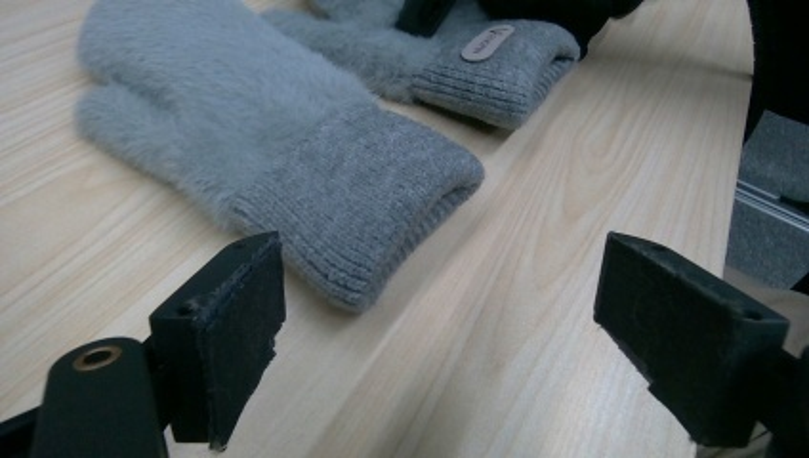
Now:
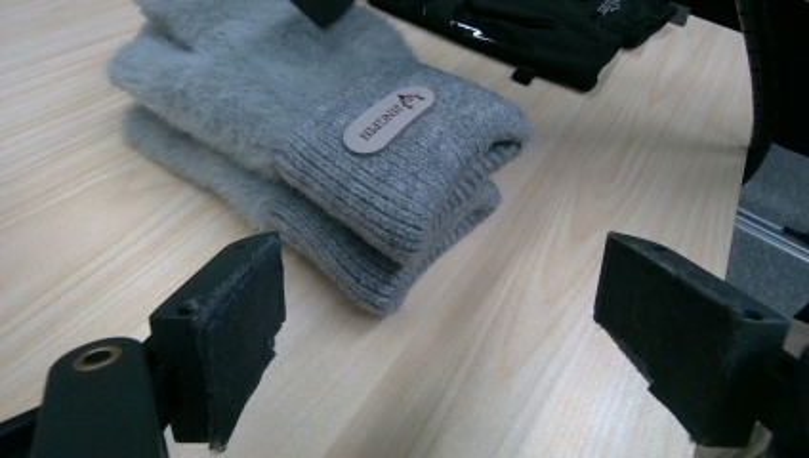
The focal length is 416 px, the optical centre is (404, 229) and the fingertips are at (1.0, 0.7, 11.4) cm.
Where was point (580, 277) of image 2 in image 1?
[573, 259]
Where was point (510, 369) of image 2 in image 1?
[499, 362]
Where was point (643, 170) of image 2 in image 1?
[638, 142]
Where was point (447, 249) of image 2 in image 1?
[428, 234]
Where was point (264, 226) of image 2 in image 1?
[227, 223]
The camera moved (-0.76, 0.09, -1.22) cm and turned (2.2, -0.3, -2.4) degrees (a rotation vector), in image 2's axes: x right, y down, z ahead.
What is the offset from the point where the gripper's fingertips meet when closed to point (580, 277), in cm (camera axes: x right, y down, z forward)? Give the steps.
Same point in image 1: (573, 259)
Lens distortion: small
Without the rotation = (573, 259) rotated by (-2.2, 0.3, 2.4) degrees = (574, 282)
Disparity in x = 574 - 580 = -6 px, too small to triangulate
Depth by eye ≈ 18.9 cm
Right of the camera = (x - centre x) × depth / focal length = (580 - 404) × 18.9 / 416 = 8.0 cm
Down from the camera = (y - centre y) × depth / focal length = (277 - 229) × 18.9 / 416 = 2.2 cm
Offset = (right, down, depth) - fingertips = (8.0, 2.2, 18.9) - (1.0, 0.7, 11.4) = (7.0, 1.5, 7.5) cm
Would closing now pinch that exact spot? no
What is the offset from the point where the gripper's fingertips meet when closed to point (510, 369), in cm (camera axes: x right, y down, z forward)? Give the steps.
Same point in image 1: (499, 362)
Lens distortion: small
Without the rotation = (499, 362) rotated by (-2.2, 0.3, 2.4) degrees = (497, 384)
Disparity in y = 384 - 369 = 15 px
Pixels from centre = 384 - 229 = 155 px
Depth = (focal length × move down - pixels from centre × move ahead) / disparity = (416 × 0.09 - 155 × (-1.22)) / 15 = (37.44 - (-189.1)) / 15 = 226.54 / 15 = 15.1 cm
Right of the camera = (x - centre x) × depth / focal length = (510 - 404) × 15.1 / 416 = 3.8 cm
Down from the camera = (y - centre y) × depth / focal length = (369 - 229) × 15.1 / 416 = 5.1 cm
Offset = (right, down, depth) - fingertips = (3.8, 5.1, 15.1) - (1.0, 0.7, 11.4) = (2.8, 4.4, 3.7) cm
Would closing now pinch that exact spot? no
